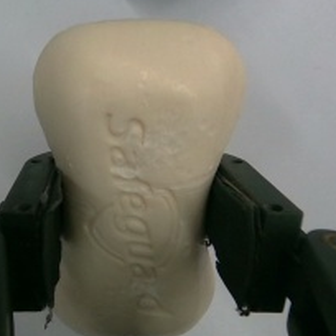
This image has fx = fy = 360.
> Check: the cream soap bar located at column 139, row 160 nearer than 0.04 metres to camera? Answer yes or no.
no
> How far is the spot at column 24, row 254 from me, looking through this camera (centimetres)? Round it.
The spot at column 24, row 254 has a depth from the camera of 7 centimetres.
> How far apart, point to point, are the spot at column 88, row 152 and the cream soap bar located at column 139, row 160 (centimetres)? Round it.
The actual distance between the spot at column 88, row 152 and the cream soap bar located at column 139, row 160 is close to 1 centimetre.
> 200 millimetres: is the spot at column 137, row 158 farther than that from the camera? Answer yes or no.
no
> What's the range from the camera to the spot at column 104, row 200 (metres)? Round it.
Relative to the camera, the spot at column 104, row 200 sits at a depth of 0.08 metres.
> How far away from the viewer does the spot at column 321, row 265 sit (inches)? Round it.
The estimated depth of the spot at column 321, row 265 from the camera is 3 inches.
